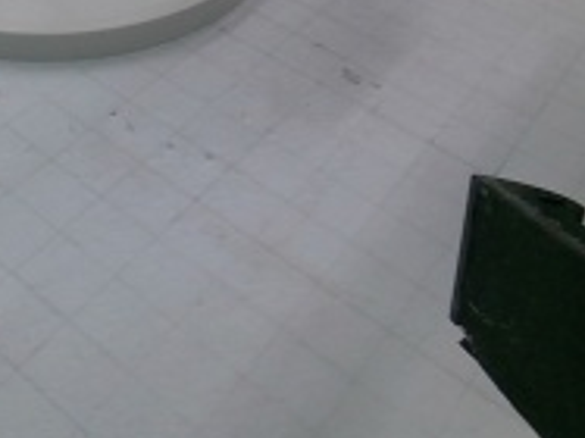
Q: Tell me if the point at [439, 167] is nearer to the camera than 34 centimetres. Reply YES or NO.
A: YES
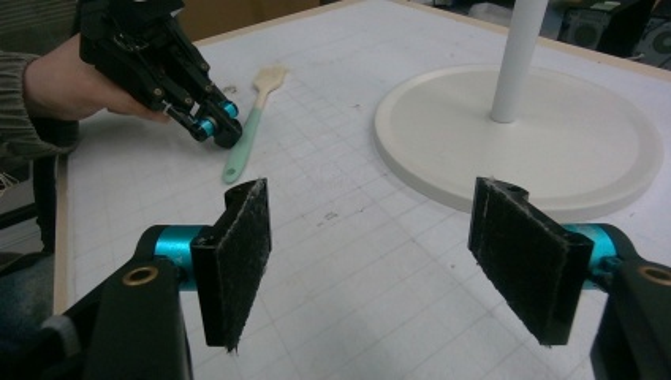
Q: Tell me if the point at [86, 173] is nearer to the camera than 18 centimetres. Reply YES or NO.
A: NO
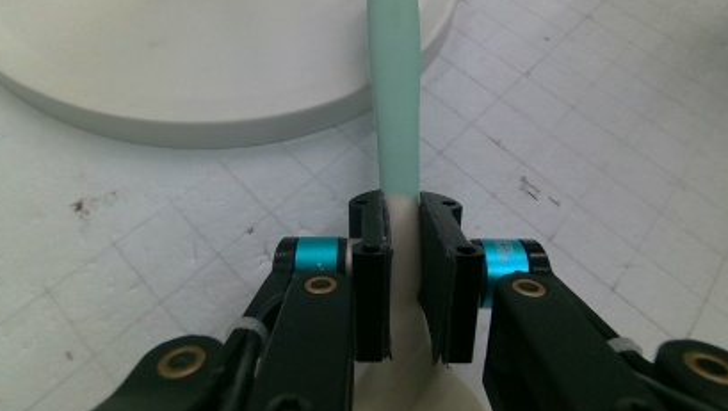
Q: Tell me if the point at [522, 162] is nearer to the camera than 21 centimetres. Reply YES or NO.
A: YES
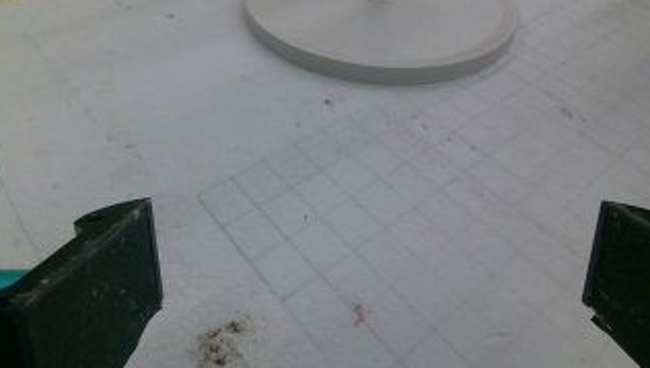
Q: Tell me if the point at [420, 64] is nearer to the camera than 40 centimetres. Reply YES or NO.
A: YES
